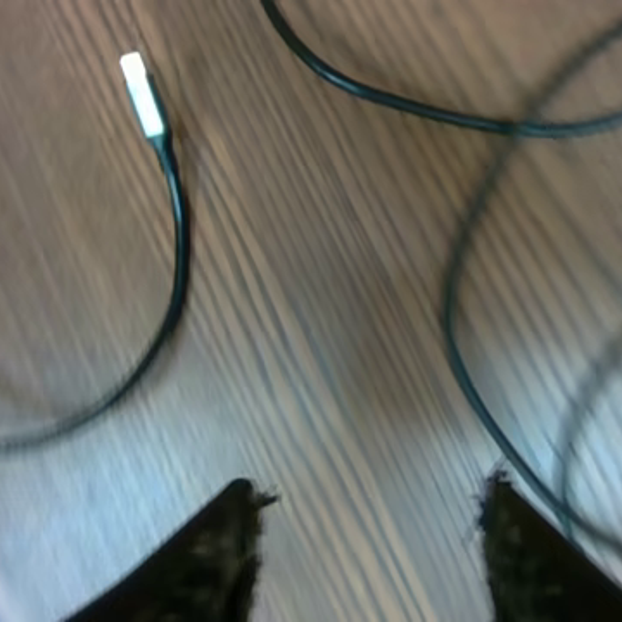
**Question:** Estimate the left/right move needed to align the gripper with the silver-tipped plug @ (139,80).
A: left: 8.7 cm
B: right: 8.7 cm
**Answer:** A

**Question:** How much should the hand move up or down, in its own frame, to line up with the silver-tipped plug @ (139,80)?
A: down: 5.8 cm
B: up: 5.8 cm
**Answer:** B

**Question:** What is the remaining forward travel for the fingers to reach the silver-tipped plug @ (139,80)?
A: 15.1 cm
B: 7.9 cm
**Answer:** A

